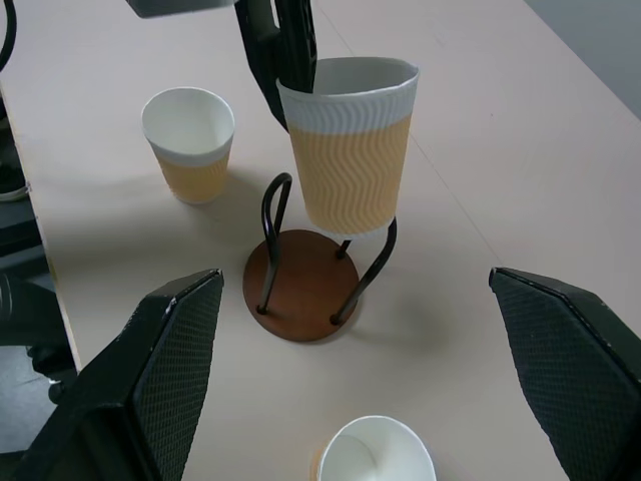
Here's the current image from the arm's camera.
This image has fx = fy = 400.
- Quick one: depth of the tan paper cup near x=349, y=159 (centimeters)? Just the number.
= 20.1
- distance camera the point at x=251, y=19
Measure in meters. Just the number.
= 0.185
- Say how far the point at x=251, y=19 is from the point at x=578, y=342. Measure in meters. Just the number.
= 0.185
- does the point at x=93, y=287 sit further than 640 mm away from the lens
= No
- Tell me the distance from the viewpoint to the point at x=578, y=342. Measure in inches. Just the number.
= 2.7
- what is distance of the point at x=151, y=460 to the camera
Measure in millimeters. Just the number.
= 62
